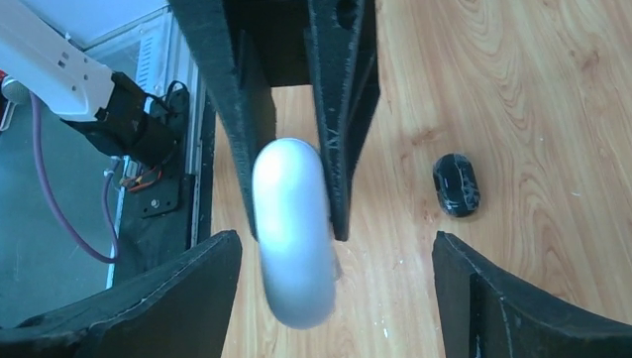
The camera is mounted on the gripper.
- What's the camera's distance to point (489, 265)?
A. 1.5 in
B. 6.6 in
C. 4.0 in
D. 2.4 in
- C.
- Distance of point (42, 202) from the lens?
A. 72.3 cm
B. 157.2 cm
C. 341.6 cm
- A.
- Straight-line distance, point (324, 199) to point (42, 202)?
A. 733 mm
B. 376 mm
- A.
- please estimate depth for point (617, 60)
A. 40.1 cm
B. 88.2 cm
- A.
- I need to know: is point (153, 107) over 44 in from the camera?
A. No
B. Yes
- A.
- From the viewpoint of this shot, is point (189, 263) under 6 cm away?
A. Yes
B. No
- B.
